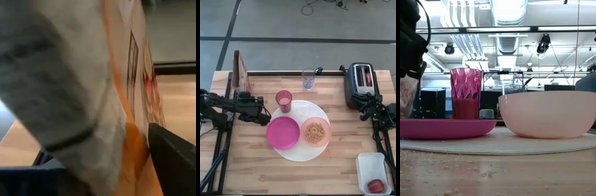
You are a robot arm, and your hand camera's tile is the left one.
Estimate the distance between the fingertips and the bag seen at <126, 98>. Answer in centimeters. about 3.8 cm
